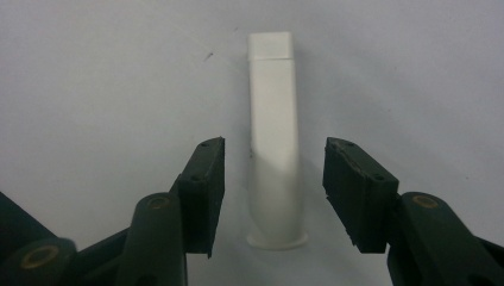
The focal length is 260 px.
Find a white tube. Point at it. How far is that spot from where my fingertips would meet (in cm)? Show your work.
Where the fingertips would meet: pixel (271, 157), depth ~ 11.2 cm
White tube: pixel (273, 136), depth ~ 10.0 cm
Forward = object depth - fingertip depth = 10.0 - 11.2 = -1.2 cm
Right of the fingertips ~ 0.0 cm
Down from the fingertips ~ -0.9 cm
Distance = sqrt(forward**2 + right**2 + down**2) = sqrt((-1.2)**2 + 0.0**2 + (-0.9)**2) = 1.5 cm
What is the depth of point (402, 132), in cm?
14.3
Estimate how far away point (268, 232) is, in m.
0.10
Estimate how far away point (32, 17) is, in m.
0.15
